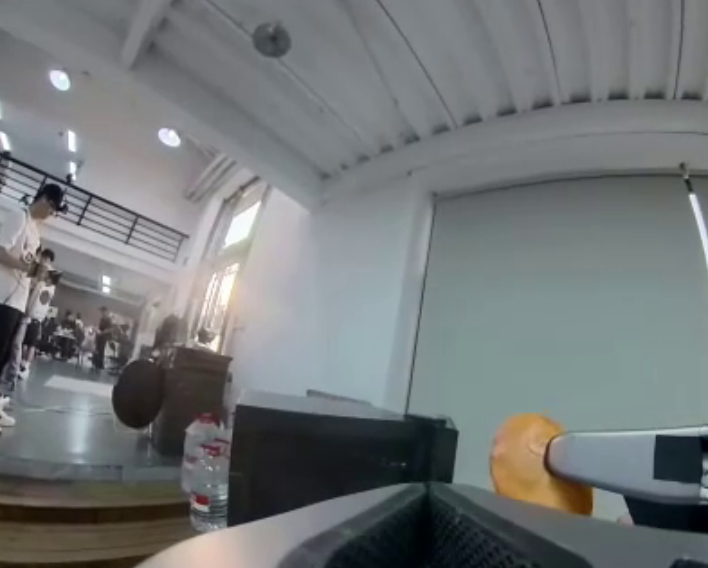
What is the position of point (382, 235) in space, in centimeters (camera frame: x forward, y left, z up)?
(217.6, -21.7, 38.3)

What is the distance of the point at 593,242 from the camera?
129.5 centimetres

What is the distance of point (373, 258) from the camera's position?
213.6 cm

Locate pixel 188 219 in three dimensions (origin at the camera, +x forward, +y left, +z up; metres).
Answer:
(6.390, 3.874, 1.612)

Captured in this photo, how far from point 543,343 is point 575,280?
0.44 metres

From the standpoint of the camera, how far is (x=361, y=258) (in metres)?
2.23

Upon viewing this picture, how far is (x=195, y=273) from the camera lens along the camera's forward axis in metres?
5.82

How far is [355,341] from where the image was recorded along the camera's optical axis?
192.7 cm

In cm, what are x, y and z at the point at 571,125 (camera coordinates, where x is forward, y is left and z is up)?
(137.5, -130.9, 114.5)

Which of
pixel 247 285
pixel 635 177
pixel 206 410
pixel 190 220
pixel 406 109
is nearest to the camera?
pixel 635 177

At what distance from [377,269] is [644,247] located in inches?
70.63

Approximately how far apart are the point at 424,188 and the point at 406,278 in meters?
0.85

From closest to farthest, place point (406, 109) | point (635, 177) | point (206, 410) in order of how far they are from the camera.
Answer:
point (635, 177), point (406, 109), point (206, 410)

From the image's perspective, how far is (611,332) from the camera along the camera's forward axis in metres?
1.04

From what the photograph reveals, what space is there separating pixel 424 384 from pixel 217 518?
5.328 feet

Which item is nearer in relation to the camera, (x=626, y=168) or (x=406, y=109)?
(x=626, y=168)

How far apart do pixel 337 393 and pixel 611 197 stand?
234.9cm

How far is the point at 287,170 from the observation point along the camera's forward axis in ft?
8.79

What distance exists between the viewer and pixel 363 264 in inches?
86.16

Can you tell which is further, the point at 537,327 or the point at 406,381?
the point at 406,381

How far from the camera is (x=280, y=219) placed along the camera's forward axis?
3529 millimetres

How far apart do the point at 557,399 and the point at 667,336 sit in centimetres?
72.7
